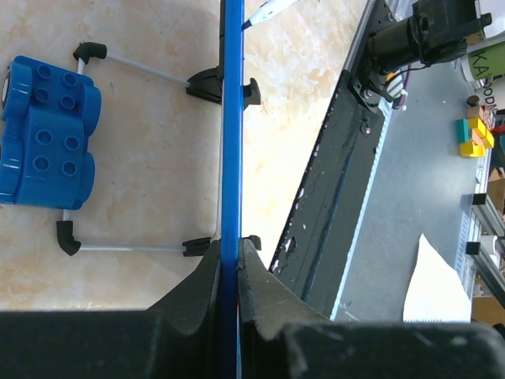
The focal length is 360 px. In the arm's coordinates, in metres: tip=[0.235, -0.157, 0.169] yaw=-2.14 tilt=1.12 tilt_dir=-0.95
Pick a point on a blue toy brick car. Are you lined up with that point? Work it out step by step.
Blue toy brick car: at (43, 163)
Going straight down, the gripper lands at: (103, 247)
Offset right in the image ≈ -0.052 m
Offset up in the image ≈ 0.050 m
Image right, in the arm's axes = (cos(yaw), sin(yaw)) = (cos(-2.14), sin(-2.14)) = (-0.539, -0.842)
Image up, in the arm's axes = (-sin(yaw), cos(yaw)) = (0.842, -0.539)
Move = offset right * image right + offset up * image up = -0.052 * (-0.539, -0.842) + 0.050 * (0.842, -0.539) = (0.070, 0.017) m
Target = tip + move = (0.235, -0.157) + (0.070, 0.017) = (0.305, -0.140) m
Length of the move = sqrt(0.070^2 + 0.017^2) = 0.072 m
Lined up (within 0.02 m)? 0.072 >= 0.02, so no
